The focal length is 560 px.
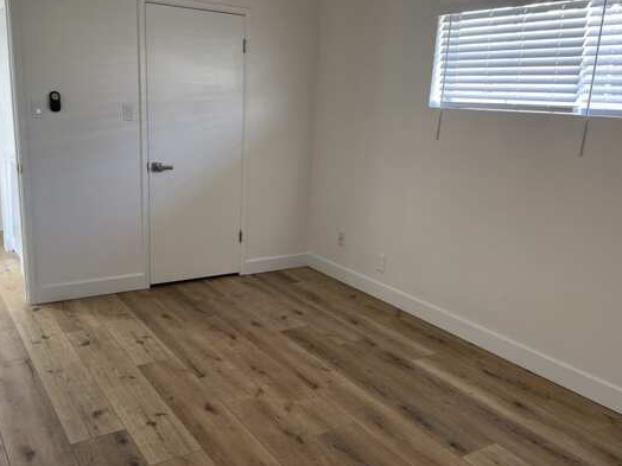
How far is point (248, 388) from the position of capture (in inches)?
113

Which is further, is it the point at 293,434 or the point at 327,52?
the point at 327,52

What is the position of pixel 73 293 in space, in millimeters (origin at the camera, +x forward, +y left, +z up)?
(3892, 1689, -430)

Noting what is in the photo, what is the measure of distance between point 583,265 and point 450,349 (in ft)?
3.08

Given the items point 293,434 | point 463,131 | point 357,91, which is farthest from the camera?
point 357,91

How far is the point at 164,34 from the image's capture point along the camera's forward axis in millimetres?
3872

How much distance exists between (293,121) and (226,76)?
28.2 inches

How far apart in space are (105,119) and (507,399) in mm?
3050

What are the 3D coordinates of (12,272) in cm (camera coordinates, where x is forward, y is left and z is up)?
(444, 243, -32)

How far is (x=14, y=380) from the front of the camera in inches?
110

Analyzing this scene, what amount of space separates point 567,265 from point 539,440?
95cm

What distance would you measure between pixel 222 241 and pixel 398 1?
222cm

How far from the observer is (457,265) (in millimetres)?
3613

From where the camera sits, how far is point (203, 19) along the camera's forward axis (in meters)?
4.01

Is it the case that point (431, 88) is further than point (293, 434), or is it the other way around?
point (431, 88)

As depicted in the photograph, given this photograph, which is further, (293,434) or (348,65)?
(348,65)

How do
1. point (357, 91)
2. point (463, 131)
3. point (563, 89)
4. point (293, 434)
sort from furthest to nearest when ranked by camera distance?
point (357, 91)
point (463, 131)
point (563, 89)
point (293, 434)

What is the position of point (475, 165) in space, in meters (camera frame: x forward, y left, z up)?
(3.43, -1.00, 0.41)

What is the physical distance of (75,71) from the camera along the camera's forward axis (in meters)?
3.59

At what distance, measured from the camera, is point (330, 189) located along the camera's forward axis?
4.65m

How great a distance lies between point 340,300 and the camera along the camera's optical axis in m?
4.19

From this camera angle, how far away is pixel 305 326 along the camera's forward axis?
3680 mm

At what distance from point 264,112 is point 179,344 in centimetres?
205
